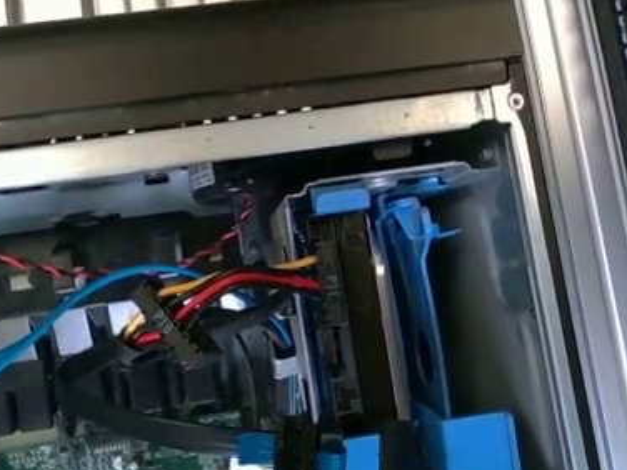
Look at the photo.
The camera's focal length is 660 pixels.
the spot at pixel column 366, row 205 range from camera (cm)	19.2
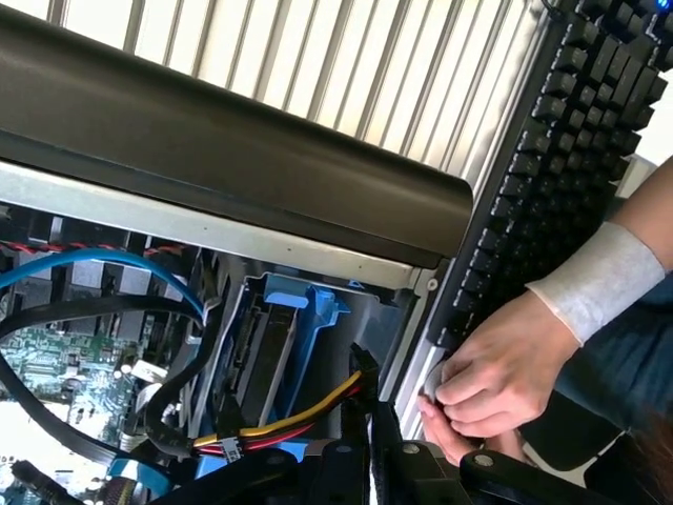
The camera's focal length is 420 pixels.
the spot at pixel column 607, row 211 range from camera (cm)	37.6
